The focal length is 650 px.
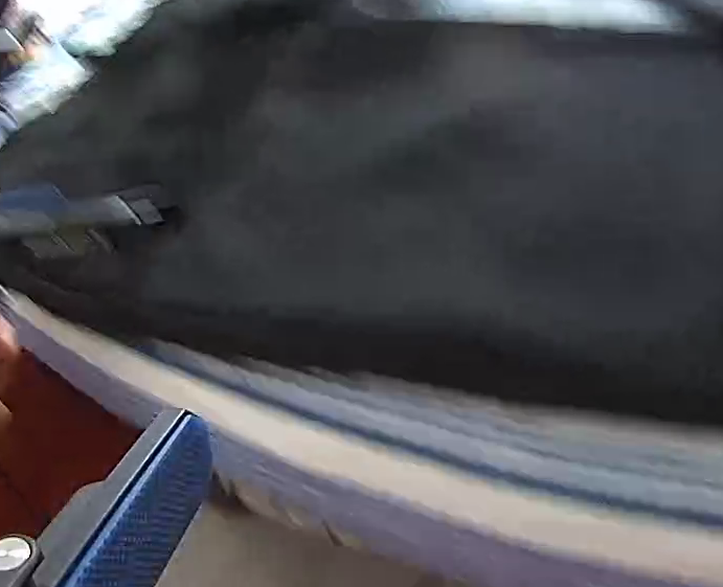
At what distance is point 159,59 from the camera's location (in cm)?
38.9

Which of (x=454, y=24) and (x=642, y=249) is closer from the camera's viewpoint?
(x=642, y=249)

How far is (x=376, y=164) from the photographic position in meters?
0.225

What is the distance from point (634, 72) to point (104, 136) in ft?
1.006

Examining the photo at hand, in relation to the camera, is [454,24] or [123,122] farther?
[123,122]

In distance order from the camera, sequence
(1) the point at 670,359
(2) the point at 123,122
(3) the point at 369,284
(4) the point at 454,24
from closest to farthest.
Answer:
(1) the point at 670,359 < (3) the point at 369,284 < (4) the point at 454,24 < (2) the point at 123,122

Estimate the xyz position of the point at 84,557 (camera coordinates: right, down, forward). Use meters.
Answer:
(-0.039, 0.036, 0.076)

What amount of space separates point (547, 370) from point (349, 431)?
0.198 ft

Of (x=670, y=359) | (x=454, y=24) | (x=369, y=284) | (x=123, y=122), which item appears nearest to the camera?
(x=670, y=359)

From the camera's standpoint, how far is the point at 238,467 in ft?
0.707

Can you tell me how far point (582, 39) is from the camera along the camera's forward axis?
0.220 m

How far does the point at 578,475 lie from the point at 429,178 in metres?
0.107

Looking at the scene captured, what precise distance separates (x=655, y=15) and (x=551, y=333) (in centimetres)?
14.9

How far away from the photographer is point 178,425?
10.8cm

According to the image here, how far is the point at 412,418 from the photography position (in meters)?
0.174

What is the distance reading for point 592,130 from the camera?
7.42 inches

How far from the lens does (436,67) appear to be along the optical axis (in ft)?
0.806

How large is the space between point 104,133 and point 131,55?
0.270 ft

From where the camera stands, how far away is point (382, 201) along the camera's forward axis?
21.1 centimetres

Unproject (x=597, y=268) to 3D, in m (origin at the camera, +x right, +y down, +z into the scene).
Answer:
(0.061, -0.006, 0.158)

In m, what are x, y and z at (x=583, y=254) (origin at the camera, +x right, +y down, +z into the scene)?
(0.058, -0.010, 0.162)

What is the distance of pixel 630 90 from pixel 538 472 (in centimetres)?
12.8

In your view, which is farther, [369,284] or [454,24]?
[454,24]
